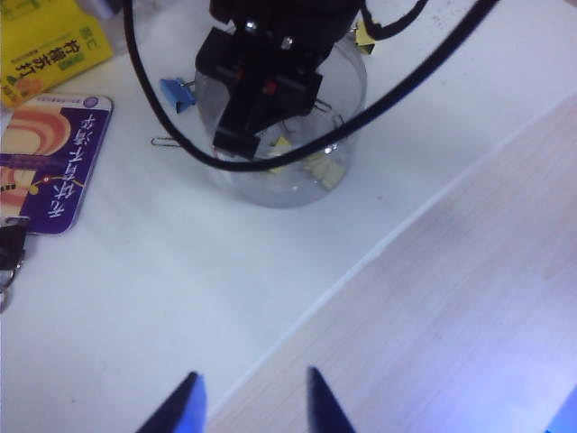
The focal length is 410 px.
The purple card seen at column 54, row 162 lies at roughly 28 centimeters from the camera.
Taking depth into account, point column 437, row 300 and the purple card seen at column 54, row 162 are 29 centimeters apart.
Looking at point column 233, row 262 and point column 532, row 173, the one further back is point column 532, row 173.
